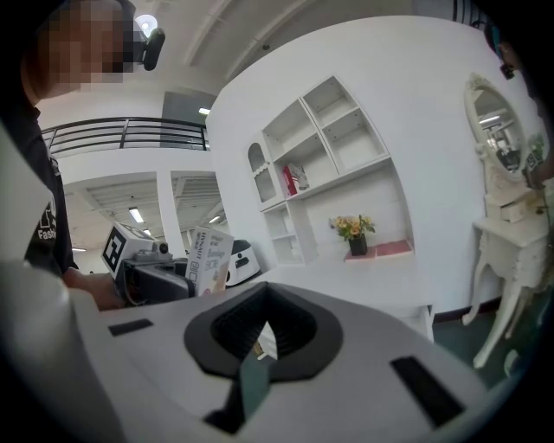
[INFO] distance pixel (x=328, y=264) to the box @ (x=209, y=260) (cm): 86.1
[INFO] distance camera to pixel (x=305, y=163) (cm): 105.0
[INFO] distance from camera to the box @ (x=209, y=260) (cm): 13.8
[INFO] pixel (x=322, y=224) vs pixel (x=168, y=256) closest: pixel (x=168, y=256)
[INFO] deeper object, pixel (x=328, y=264) vs pixel (x=257, y=164): pixel (x=257, y=164)
